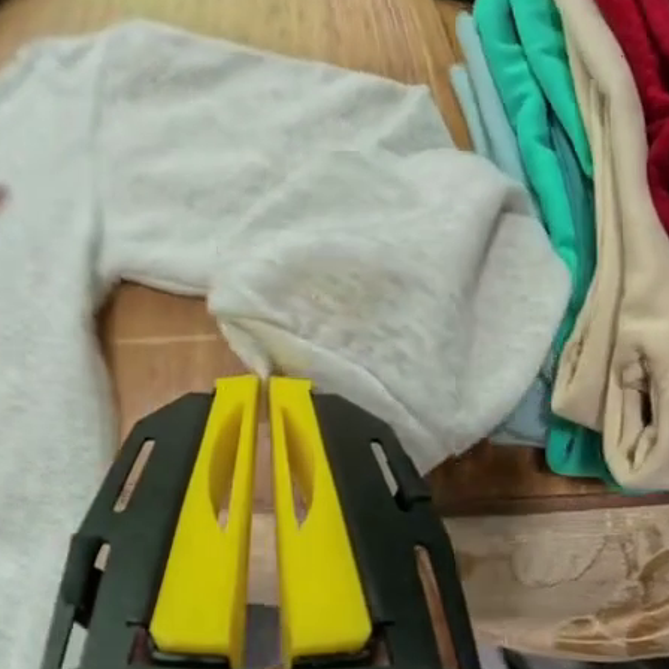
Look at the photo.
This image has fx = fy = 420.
Give me the range from the camera to the surface at 48,427. roughly 269 millimetres
Give me the range from the camera to the surface at 60,215. roughly 304 millimetres
Give me the range from the camera to the surface at 53,374. roughly 280 millimetres
Give me the range from the camera to the surface at 115,439. roughly 259 millimetres
Give me the range from the camera to the surface at 2,636. roughly 224 millimetres
Give me the range from the camera to the surface at 130,315. roughly 300 millimetres
depth of the surface at 317,133 roughly 322 millimetres
